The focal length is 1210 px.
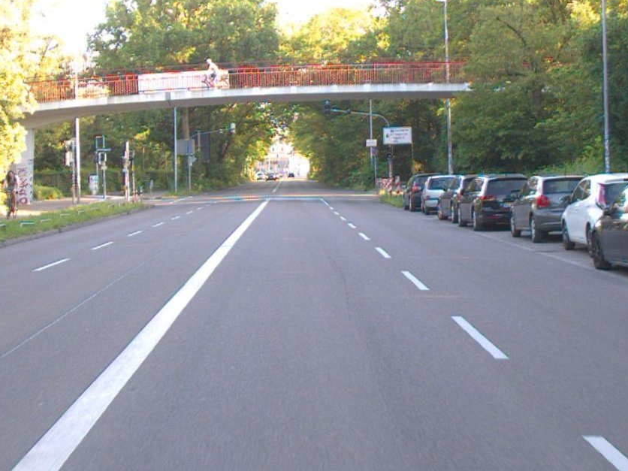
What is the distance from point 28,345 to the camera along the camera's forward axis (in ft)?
36.2

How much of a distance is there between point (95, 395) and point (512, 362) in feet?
11.5

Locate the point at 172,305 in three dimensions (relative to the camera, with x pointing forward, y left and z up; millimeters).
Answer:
(13977, 1623, -759)

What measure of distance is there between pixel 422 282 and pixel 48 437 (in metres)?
10.7

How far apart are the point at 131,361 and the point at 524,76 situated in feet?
167

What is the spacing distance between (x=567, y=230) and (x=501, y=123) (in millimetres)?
29697

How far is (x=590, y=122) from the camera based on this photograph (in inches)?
1694

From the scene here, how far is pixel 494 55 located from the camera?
177ft

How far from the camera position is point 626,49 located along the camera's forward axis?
123 ft

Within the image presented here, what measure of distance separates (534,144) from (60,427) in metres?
49.1

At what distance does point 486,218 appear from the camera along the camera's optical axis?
3294cm

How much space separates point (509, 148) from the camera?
54.0 metres

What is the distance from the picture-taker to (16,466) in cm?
628

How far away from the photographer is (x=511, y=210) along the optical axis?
2999 cm

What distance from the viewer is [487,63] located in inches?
2128

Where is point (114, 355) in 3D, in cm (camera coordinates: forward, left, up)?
(1025, 167, -96)

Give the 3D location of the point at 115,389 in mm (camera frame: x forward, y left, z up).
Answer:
(8690, 1415, -1043)
